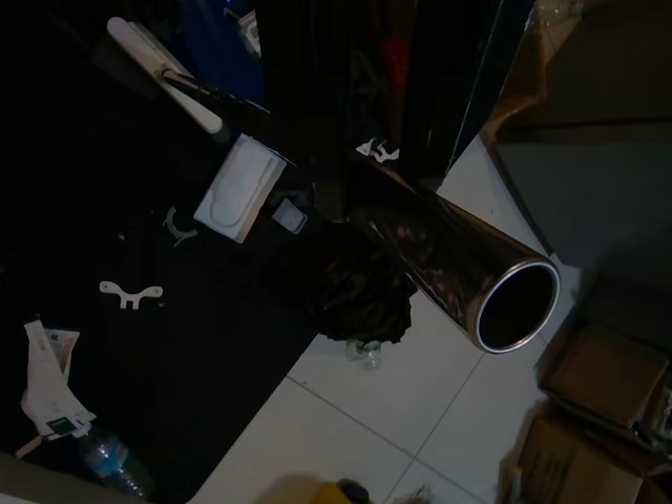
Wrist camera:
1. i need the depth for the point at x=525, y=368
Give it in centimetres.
116.7 centimetres
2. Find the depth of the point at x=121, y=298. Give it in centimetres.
61.2 centimetres
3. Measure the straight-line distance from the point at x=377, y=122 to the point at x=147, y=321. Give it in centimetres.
51.2 centimetres
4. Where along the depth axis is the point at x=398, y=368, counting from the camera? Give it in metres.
0.937 metres
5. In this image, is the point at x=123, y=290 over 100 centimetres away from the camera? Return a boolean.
false
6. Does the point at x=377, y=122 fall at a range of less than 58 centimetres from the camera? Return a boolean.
false
